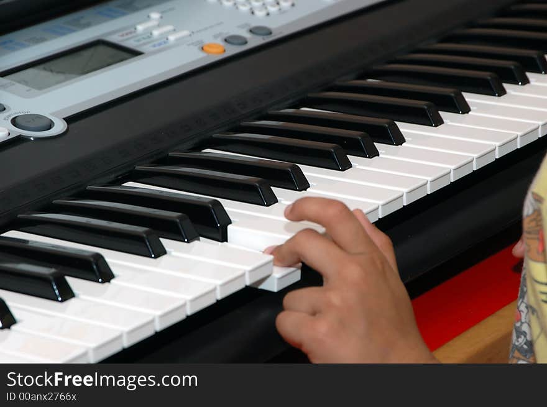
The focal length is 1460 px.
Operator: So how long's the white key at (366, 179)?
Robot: About 5.1 inches.
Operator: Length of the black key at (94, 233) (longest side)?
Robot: About 3.2 inches.
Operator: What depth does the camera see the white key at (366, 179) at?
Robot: About 33.3 inches.
